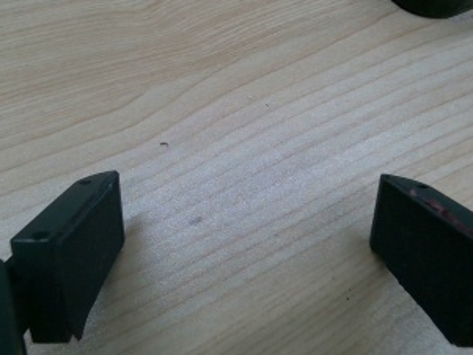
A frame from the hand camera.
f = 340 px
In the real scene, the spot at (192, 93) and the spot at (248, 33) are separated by 4.3 centimetres, point to point.
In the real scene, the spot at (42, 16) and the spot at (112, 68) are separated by 4.8 centimetres, point to point.
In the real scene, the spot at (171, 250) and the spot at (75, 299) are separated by 4.4 centimetres, point to point.
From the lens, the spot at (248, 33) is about 15.2 centimetres away.
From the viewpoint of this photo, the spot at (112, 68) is 13.7 centimetres away.
